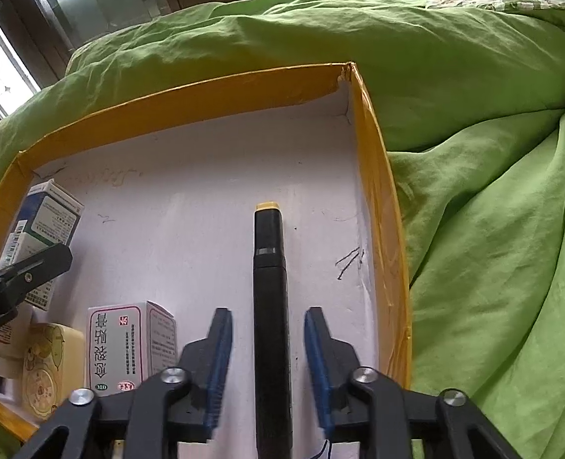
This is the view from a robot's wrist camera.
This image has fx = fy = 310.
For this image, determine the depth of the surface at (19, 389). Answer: Approximately 13.0 cm.
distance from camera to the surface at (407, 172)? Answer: 15.1 cm from the camera.
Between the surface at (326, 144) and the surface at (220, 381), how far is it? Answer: Straight line: 14.5 cm.
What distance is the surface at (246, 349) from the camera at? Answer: 13.6 cm.
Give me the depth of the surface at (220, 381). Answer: 8.3 cm, roughly.
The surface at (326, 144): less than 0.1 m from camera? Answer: no
